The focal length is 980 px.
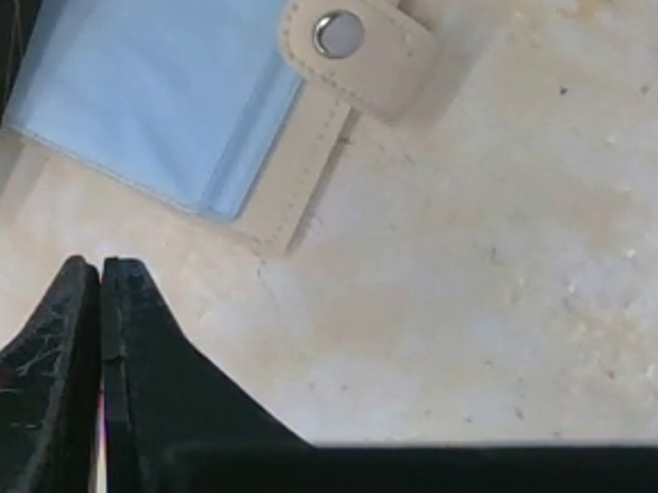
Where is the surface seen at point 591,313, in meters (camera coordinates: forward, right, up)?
(0.238, 0.057, -0.014)

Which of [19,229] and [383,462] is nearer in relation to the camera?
[383,462]

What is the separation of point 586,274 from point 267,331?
7.4cm

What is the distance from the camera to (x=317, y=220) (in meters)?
0.238

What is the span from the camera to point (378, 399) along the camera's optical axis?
0.246 m

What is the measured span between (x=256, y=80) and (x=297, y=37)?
1.36 inches

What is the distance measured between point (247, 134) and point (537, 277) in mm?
73

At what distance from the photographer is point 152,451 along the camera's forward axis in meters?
0.077

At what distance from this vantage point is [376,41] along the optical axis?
0.651 ft

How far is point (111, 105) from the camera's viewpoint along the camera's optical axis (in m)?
0.231

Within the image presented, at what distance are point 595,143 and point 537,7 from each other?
3.3 cm

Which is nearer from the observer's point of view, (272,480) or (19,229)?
(272,480)

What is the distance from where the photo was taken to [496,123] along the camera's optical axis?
230mm

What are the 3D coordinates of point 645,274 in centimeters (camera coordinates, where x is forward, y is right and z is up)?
(23.5, 6.8, -0.5)

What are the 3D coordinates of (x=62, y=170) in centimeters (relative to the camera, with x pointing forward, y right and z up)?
(24.1, -6.8, 1.9)

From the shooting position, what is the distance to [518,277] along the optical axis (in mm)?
237

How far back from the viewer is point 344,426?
0.814 feet

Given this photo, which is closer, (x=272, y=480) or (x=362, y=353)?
(x=272, y=480)

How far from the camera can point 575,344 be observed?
24.0 cm

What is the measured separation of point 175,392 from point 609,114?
161 mm
